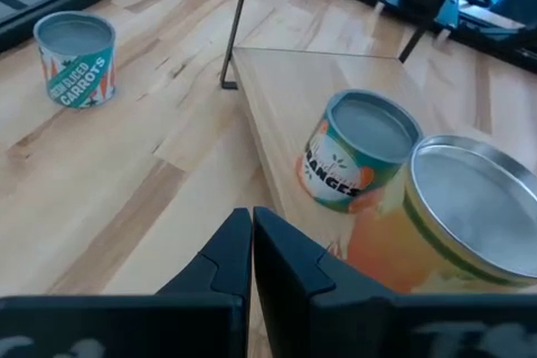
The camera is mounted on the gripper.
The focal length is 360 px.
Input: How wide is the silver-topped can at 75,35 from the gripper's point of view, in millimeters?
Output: 57 mm
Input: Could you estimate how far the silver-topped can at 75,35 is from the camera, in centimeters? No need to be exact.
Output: 31 cm
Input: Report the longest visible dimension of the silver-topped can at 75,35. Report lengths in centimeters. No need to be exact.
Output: 8 cm
